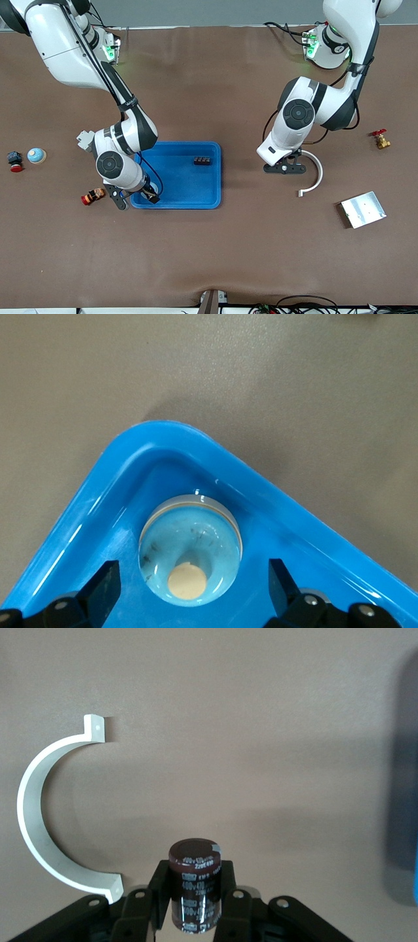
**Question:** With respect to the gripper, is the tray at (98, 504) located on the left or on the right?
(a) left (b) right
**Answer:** a

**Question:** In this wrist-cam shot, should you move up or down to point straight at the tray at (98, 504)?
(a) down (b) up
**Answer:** b

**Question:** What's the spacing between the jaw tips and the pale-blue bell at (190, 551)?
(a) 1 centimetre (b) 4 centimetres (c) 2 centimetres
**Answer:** b

